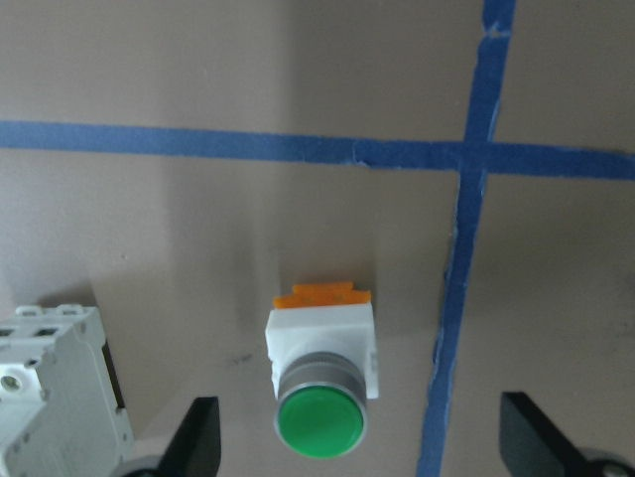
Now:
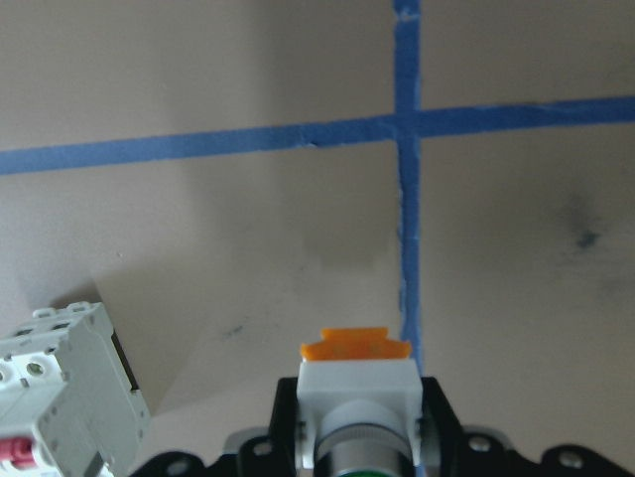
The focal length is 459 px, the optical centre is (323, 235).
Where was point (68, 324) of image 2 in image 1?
[56, 331]
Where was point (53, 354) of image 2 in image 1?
[34, 368]
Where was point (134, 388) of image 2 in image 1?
[120, 406]
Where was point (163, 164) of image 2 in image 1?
[190, 163]
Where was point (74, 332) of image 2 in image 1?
[62, 342]
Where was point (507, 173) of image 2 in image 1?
[578, 225]
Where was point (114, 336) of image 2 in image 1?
[105, 347]
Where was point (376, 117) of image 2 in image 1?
[442, 143]
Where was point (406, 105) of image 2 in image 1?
[478, 134]
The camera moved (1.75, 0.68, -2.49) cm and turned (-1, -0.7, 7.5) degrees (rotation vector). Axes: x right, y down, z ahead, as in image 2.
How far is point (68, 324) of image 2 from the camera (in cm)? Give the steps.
Match in image 1: (56, 331)
Lens distortion: small
With the camera's turn undone = (56, 331) rotated by (1, 0.7, -7.5) degrees = (79, 355)
Shift in y = 355 - 324 = 31 px
Pixels from centre = 355 - 235 = 120 px
Depth = (focal length · move down - pixels from centre · move ahead) / shift = (459 · 0.68 - 120 · (-2.49)) / 31 = (312.12 - (-298.8)) / 31 = 610.92 / 31 = 19.7 cm
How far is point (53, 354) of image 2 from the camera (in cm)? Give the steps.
Match in image 1: (34, 368)
Lens distortion: small
With the camera's turn undone = (34, 368) rotated by (1, 0.7, -7.5) degrees = (62, 394)
Shift in y = 394 - 354 = 40 px
Pixels from centre = 394 - 235 = 159 px
Depth = (focal length · move down - pixels from centre · move ahead) / shift = (459 · 0.68 - 159 · (-2.49)) / 40 = (312.12 - (-395.91)) / 40 = 708.03 / 40 = 17.7 cm
